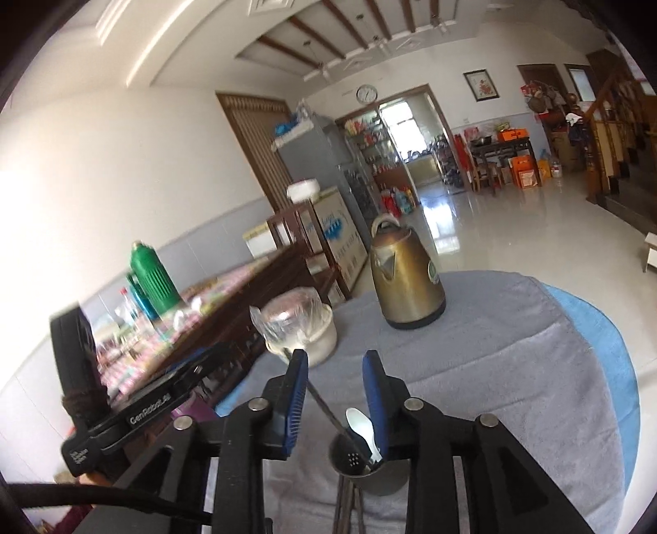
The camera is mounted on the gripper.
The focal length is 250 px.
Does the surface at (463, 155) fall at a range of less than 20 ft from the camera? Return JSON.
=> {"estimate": true}
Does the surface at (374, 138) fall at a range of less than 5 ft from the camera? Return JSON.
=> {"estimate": false}
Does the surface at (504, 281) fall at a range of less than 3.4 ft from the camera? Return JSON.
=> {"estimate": true}
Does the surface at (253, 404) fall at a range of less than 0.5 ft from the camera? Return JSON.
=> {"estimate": true}
